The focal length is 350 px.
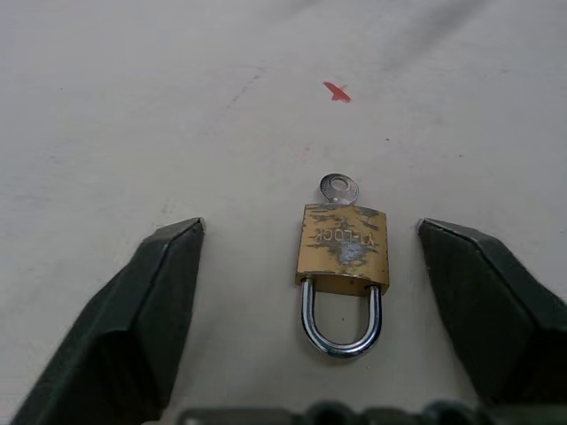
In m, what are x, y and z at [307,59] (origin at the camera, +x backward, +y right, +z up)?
(-0.158, 0.011, 0.071)

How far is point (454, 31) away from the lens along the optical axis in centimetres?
17.4

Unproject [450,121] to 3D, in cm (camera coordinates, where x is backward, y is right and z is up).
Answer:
(-13.5, 6.5, 3.6)

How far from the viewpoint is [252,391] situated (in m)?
0.08

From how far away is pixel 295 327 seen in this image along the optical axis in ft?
0.29

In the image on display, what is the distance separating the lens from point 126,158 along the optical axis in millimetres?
121

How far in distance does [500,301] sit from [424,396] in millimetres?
30

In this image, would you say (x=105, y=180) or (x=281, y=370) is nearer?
(x=281, y=370)

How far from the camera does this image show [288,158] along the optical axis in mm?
123

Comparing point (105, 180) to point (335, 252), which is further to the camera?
point (105, 180)

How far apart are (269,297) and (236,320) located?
0.01 m

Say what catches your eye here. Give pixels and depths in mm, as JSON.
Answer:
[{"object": "brass padlock", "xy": [342, 249], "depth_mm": 92}]

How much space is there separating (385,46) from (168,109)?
0.11 m

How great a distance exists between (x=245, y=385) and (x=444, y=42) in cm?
17.5

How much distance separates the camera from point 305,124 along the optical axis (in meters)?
0.13

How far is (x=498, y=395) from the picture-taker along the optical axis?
0.218 feet

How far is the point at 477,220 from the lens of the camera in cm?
10.8

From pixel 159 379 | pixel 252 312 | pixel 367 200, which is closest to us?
pixel 159 379
